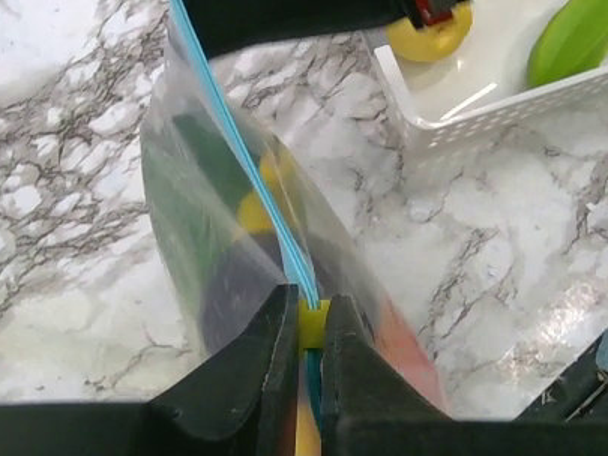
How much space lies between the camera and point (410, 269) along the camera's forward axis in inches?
16.97

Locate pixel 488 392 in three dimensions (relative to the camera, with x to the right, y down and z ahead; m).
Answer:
(0.132, 0.117, 0.411)

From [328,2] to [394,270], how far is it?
28.6cm

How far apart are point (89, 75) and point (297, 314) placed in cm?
41.1

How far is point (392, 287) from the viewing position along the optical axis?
0.429 m

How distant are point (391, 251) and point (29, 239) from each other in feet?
0.882

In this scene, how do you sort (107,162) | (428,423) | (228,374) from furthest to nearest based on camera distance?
(107,162) → (228,374) → (428,423)

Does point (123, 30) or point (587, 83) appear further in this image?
point (123, 30)

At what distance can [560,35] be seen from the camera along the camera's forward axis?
0.415 meters

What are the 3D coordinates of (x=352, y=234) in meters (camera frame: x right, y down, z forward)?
(0.036, 0.005, 0.437)

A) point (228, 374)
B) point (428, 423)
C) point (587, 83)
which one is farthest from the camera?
point (587, 83)

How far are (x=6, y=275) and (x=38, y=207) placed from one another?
0.054m

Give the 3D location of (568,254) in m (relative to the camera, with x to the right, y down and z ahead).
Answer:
(0.198, 0.020, 0.430)

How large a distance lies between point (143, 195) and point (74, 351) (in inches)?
4.85

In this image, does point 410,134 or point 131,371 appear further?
point 131,371

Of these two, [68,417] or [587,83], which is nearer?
[68,417]

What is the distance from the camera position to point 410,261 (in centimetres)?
43.2

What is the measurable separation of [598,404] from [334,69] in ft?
1.049

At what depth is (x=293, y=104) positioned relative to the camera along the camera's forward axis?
461 mm

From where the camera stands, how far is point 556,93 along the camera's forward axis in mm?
385

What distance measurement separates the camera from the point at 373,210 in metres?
0.441

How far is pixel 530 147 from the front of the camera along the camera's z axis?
0.448m

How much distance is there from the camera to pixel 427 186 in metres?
0.444
